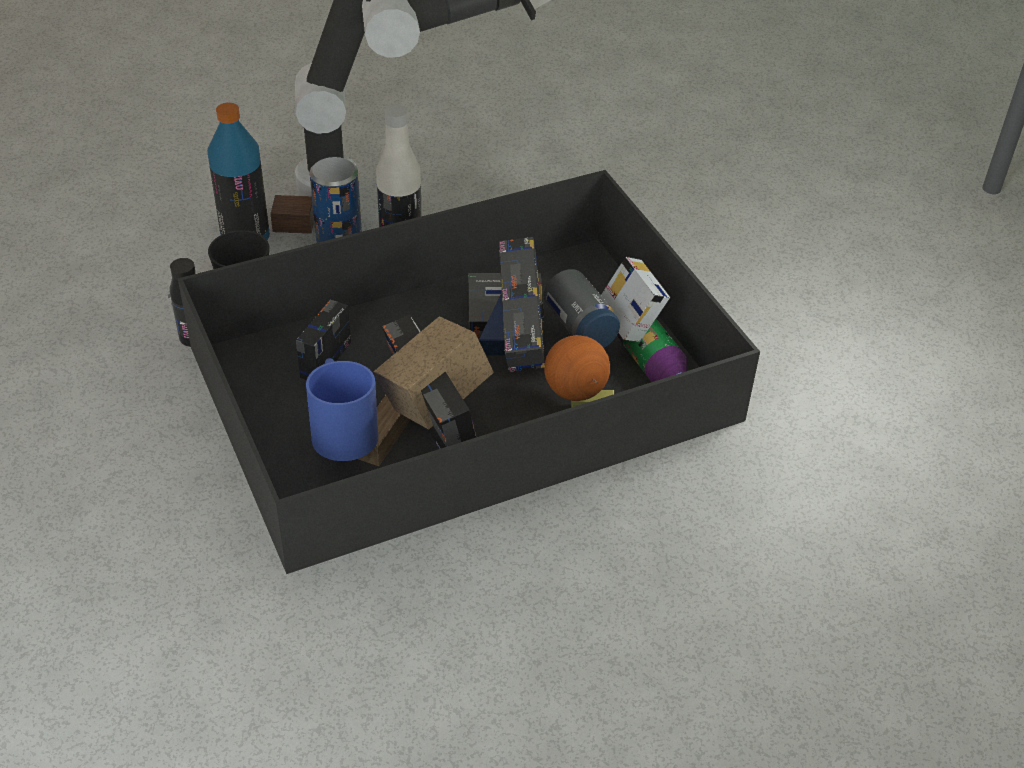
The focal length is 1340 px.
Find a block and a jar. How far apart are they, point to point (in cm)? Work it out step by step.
Block: pixel (292, 214), depth ~ 190.8 cm
Jar: pixel (581, 307), depth ~ 168.1 cm
Offset in the image plane ~ 42.4 cm
Depth offset = 190.8 - 168.1 = 22.7 cm
Total distance = sqrt(offset in the image plane**2 + depth offset**2) = sqrt(42.4**2 + 22.7**2) = 48.1 cm
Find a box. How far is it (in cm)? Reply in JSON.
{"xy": [521, 305], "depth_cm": 165.1}
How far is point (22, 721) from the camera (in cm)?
135.8
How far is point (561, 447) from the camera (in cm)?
156.1
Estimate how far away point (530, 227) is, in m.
1.864
